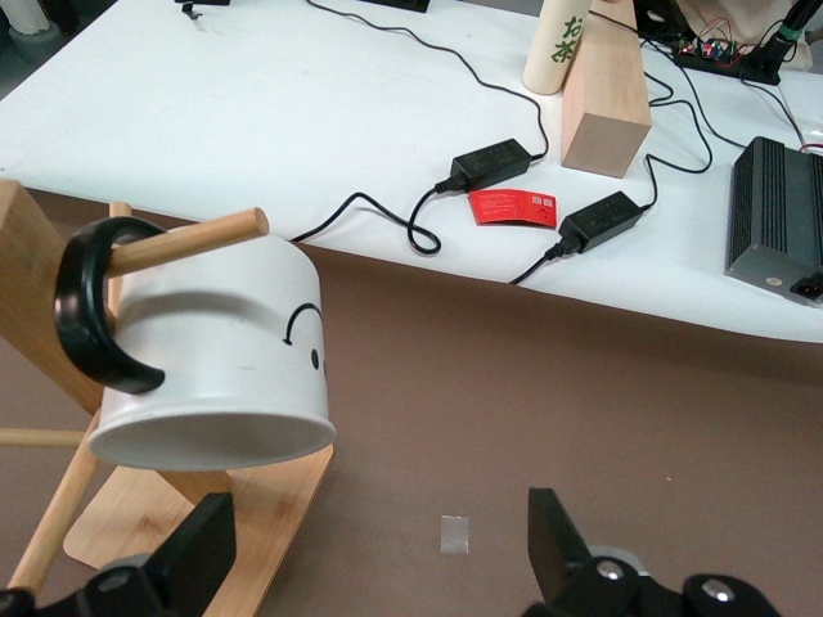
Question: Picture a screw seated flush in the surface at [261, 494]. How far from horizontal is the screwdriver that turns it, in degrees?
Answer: 88

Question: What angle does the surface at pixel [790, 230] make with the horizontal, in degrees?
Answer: 1

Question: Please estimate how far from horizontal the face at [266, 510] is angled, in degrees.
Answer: 2

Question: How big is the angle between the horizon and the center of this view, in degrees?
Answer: 54

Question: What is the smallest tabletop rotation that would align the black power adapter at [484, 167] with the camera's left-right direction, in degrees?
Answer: 32

